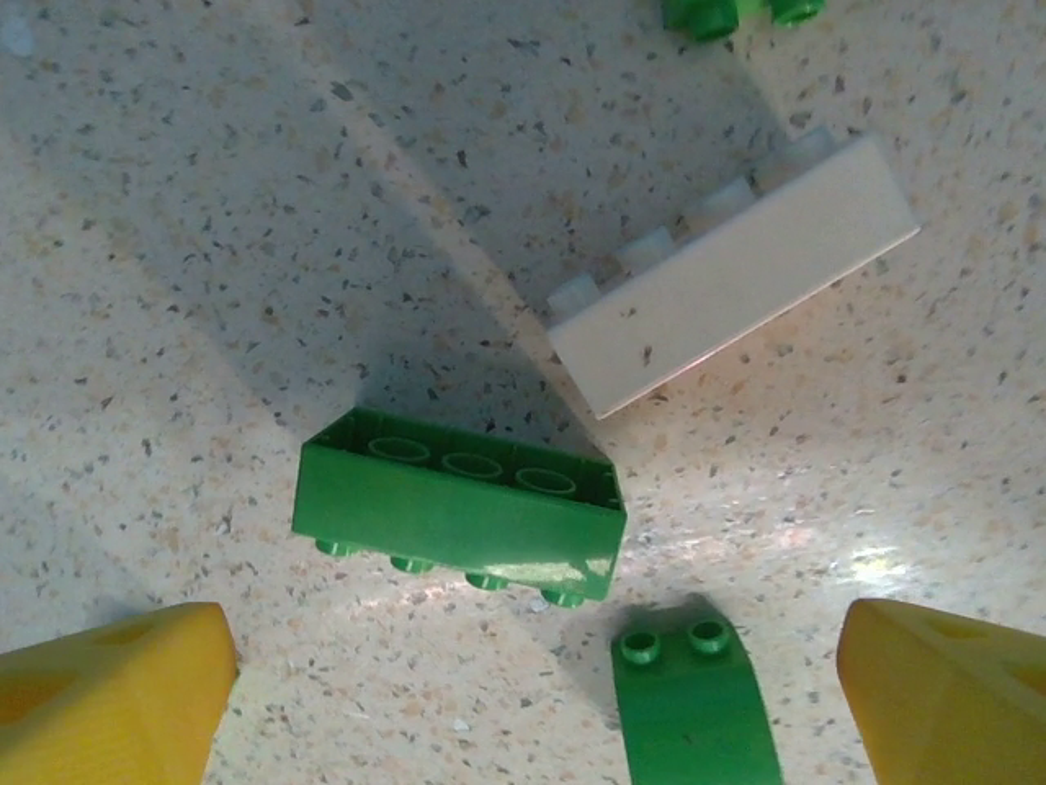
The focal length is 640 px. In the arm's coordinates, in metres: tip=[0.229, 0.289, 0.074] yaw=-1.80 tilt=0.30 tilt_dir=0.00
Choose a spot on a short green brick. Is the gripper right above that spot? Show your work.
Short green brick: pixel (687, 707)
Where the gripper would land: (544, 554)
Offset right in the image ≈ 0.030 m
Offset up in the image ≈ -0.041 m
Image right, in the arm's axes = (cos(yaw), sin(yaw)) = (cos(-1.80), sin(-1.80)) = (-0.227, -0.974)
Image up, in the arm's axes = (-sin(yaw), cos(yaw)) = (0.974, -0.227)
Move = offset right × image right + offset up × image up = 0.030 × (-0.227, -0.974) + (-0.041) × (0.974, -0.227) = (-0.047, -0.020) m
New position = tip + move = (0.229, 0.289) + (-0.047, -0.020) = (0.182, 0.269) m
Length of the move = √((-0.047)² + (-0.020)²) = 0.051 m
Lined up (within 0.02 m)? 0.051 ≥ 0.02, so no
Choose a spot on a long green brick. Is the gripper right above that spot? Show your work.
Long green brick: pixel (463, 507)
Where the gripper would land: (544, 554)
Offset right in the image ≈ -0.016 m
Offset up in the image ≈ 0.010 m
Image right, in the arm's axes = (cos(yaw), sin(yaw)) = (cos(-1.80), sin(-1.80)) = (-0.227, -0.974)
Image up, in the arm's axes = (-sin(yaw), cos(yaw)) = (0.974, -0.227)
Move = offset right × image right + offset up × image up = -0.016 × (-0.227, -0.974) + 0.010 × (0.974, -0.227) = (0.013, 0.013) m
New position = tip + move = (0.229, 0.289) + (0.013, 0.013) = (0.242, 0.302) m
Length of the move = √(0.013² + 0.013²) = 0.018 m
Lined up (within 0.02 m)? 0.018 < 0.02, so yes
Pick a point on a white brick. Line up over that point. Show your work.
White brick: pixel (736, 278)
Where the gripper would land: (544, 554)
Offset right in the image ≈ 0.033 m
Offset up in the image ≈ 0.052 m
Image right, in the arm's axes = (cos(yaw), sin(yaw)) = (cos(-1.80), sin(-1.80)) = (-0.227, -0.974)
Image up, in the arm's axes = (-sin(yaw), cos(yaw)) = (0.974, -0.227)
Move = offset right × image right + offset up × image up = 0.033 × (-0.227, -0.974) + 0.052 × (0.974, -0.227) = (0.043, -0.044) m
New position = tip + move = (0.229, 0.289) + (0.043, -0.044) = (0.272, 0.245) m
Length of the move = √(0.043² + (-0.044)²) = 0.062 m
Lined up to begin with (within 0.02 m)? 0.062 ≥ 0.02, so no
